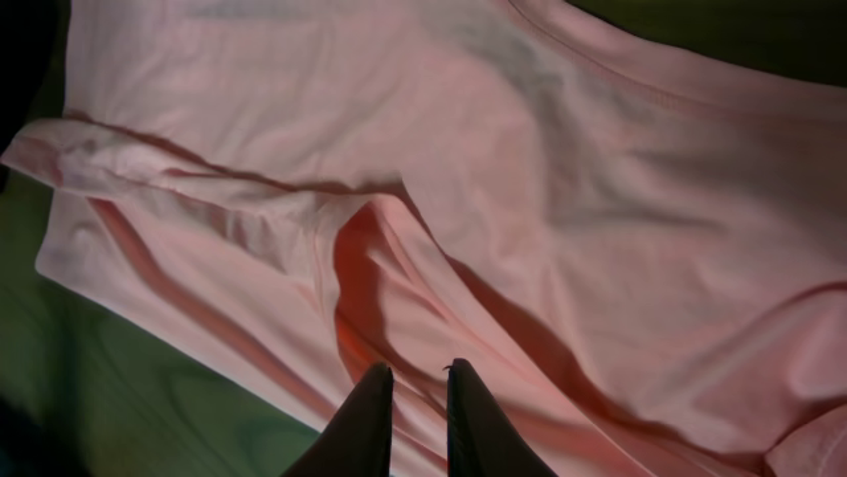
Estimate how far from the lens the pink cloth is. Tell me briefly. Somewhere near 18 cm.
